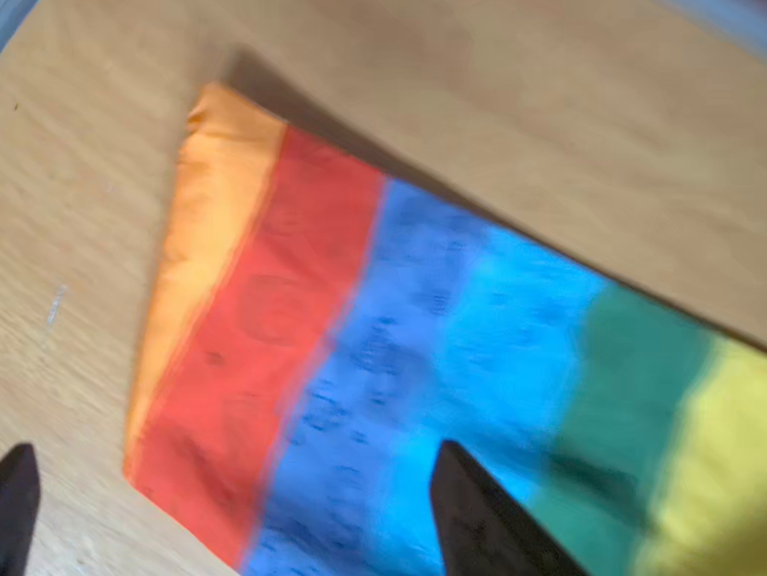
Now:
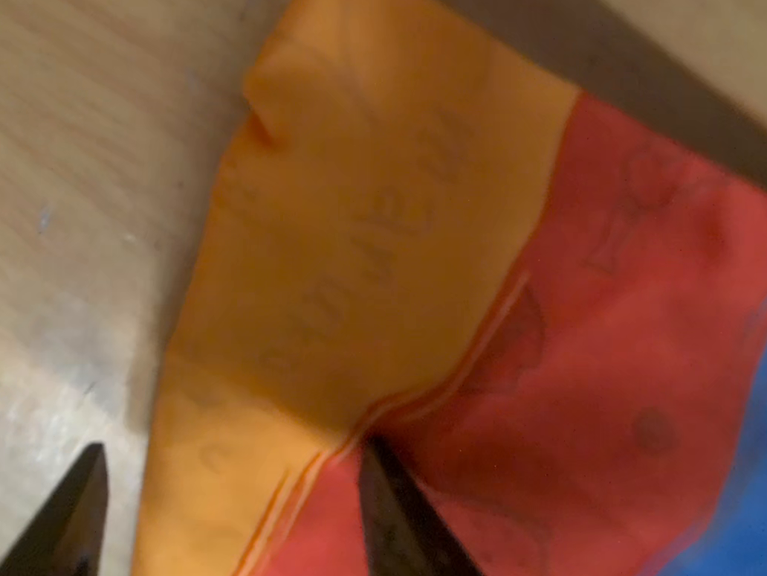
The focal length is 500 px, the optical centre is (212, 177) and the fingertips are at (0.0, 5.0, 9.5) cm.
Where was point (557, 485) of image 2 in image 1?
[301, 270]
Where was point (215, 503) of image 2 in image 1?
[169, 310]
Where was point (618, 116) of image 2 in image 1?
[302, 131]
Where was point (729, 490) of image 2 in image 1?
[371, 279]
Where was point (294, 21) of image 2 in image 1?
[199, 100]
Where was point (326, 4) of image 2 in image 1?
[208, 95]
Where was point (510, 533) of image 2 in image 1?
[285, 291]
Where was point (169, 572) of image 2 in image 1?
[151, 348]
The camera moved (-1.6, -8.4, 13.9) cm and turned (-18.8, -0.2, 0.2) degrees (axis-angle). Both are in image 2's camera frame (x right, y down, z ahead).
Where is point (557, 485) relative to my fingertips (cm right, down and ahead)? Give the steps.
Match in image 1: (301, 270)
Lens distortion: small
Without the rotation = (301, 270) rotated by (18.8, 0.2, -0.2) degrees = (302, 104)
Shift in y = 104 - 485 = -381 px
Pixels from centre = 104 - 177 = -73 px
Depth = (focal length * move down - pixels from centre * move ahead) / shift = (500 * (-8.4) - (-73) * 13.9) / (-381) = (-4200 - (-1014.7)) / (-381) = -3185.3 / (-381) = 8.4 cm
Right of the camera ~ 5.8 cm
Down from the camera ~ 4.8 cm
From the fingertips = (right, down, depth) - fingertips = (5.8, 4.8, 8.4) - (0.0, 5.0, 9.5) = (5.8, -0.2, -1.1) cm
Would closing now pinch that exact spot? no
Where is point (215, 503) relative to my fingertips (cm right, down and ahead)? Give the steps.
Match in image 1: (169, 310)
Lens distortion: small
Without the rotation = (169, 310) rotated by (18.8, 0.2, -0.2) degrees = (172, 143)
Shift in y = 143 - 503 = -360 px
Pixels from centre = 143 - 177 = -34 px
Depth = (focal length * move down - pixels from centre * move ahead) / shift = (500 * (-8.4) - (-34) * 13.9) / (-360) = (-4200 - (-472.6)) / (-360) = -3727.4 / (-360) = 10.4 cm
Right of the camera ~ 0.1 cm
Down from the camera ~ 6.4 cm
From the fingertips = (right, down, depth) - fingertips = (0.1, 6.4, 10.4) - (0.0, 5.0, 9.5) = (0.1, 1.4, 0.9) cm
Would closing now pinch that exact spot? maybe
